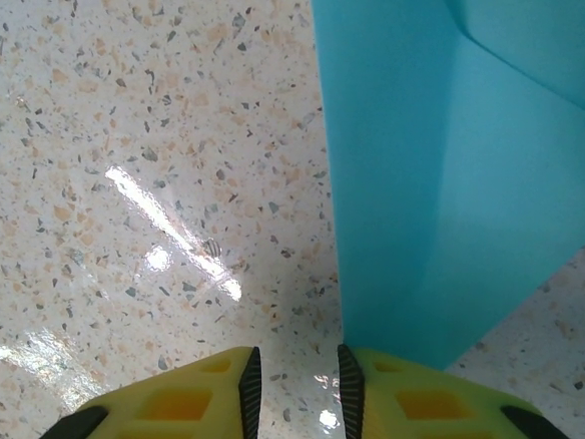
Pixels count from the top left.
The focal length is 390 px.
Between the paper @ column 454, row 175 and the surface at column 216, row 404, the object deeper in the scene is the paper @ column 454, row 175.
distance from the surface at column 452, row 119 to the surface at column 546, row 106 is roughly 2.0 cm
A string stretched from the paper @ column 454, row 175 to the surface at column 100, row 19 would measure 10.0 cm.
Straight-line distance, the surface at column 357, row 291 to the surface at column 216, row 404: 4.9 cm.
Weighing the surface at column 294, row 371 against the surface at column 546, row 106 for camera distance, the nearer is the surface at column 546, row 106.
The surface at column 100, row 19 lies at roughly 10.4 cm from the camera.
